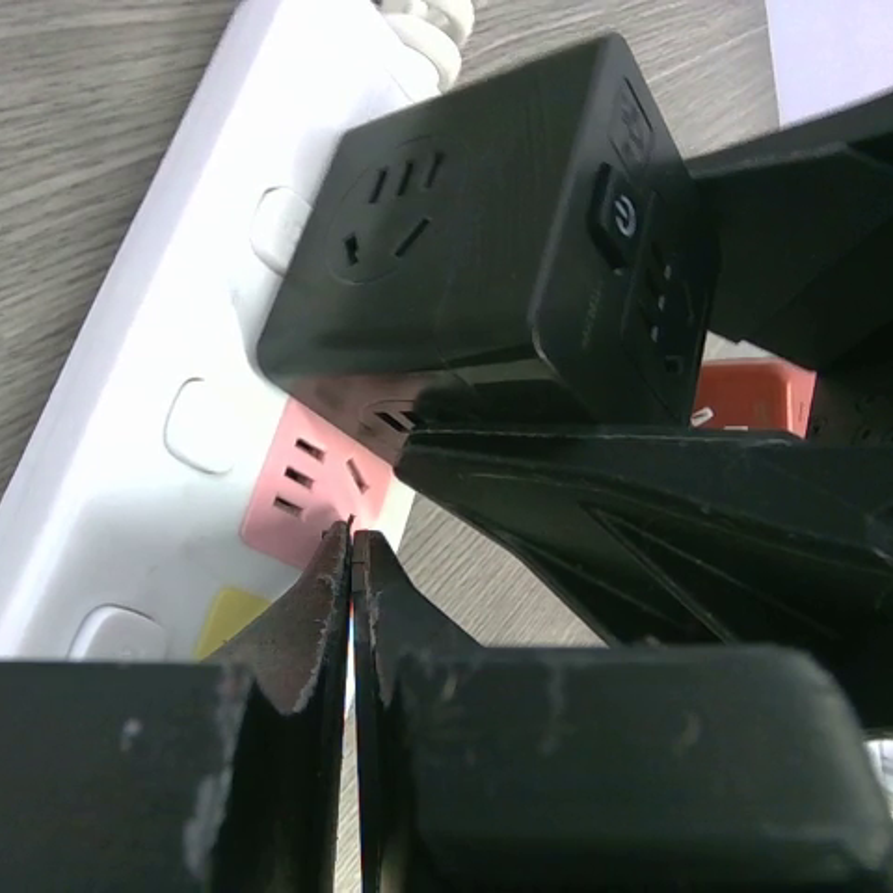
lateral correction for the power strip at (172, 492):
Left.
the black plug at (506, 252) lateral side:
Right.
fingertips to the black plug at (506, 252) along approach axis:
8 millimetres.
